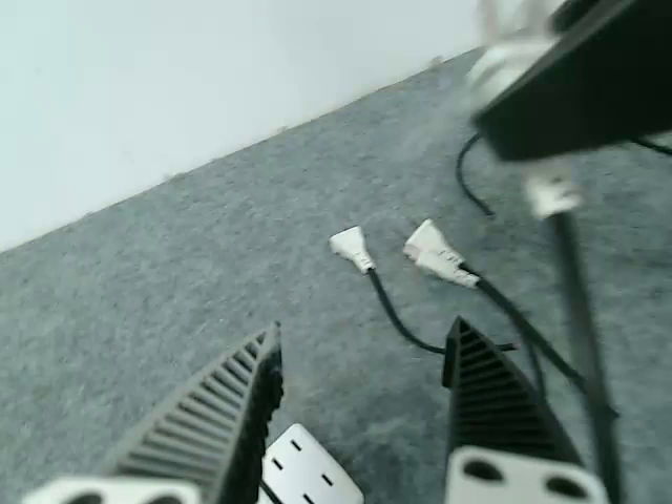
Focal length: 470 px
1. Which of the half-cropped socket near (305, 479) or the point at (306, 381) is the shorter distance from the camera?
the half-cropped socket near (305, 479)
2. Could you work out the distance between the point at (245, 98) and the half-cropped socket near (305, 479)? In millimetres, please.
about 333 millimetres
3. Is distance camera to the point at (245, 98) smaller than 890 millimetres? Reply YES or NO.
YES
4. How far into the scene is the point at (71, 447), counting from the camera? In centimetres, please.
about 27 centimetres
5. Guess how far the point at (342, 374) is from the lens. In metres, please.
about 0.28 metres
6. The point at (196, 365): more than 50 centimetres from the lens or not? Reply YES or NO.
NO
